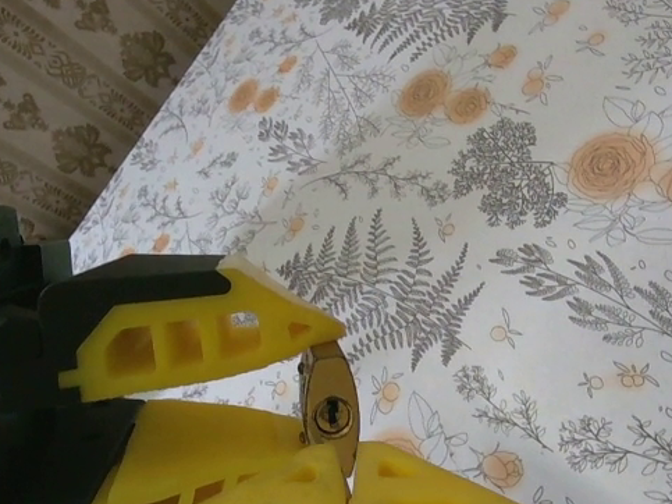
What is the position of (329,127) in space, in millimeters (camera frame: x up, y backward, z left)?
(98, -432, 6)

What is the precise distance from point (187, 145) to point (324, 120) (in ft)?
0.611

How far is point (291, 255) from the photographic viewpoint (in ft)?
1.292

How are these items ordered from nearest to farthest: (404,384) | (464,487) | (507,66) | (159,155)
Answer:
(464,487) < (404,384) < (507,66) < (159,155)

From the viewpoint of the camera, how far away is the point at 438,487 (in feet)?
0.241

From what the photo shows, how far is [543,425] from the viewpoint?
0.801 ft

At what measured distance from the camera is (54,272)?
0.152 m

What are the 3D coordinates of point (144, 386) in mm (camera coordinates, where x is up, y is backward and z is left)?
(-29, -115, 41)

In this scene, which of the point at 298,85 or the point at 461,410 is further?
the point at 298,85

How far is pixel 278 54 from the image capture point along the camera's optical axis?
527mm

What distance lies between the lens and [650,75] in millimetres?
288

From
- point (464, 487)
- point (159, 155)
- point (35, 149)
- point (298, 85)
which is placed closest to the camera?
point (464, 487)

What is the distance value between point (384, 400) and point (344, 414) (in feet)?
0.586

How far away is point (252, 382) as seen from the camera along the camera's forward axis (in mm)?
363

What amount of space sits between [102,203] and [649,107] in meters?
0.547

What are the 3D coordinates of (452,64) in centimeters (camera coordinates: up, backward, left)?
(13.0, -38.0, -8.1)

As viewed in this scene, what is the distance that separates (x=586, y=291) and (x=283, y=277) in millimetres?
204

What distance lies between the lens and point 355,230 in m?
0.367

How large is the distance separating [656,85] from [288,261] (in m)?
0.248

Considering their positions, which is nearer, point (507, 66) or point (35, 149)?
point (507, 66)

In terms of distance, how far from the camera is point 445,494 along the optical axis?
72 millimetres

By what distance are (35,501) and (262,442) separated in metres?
0.052
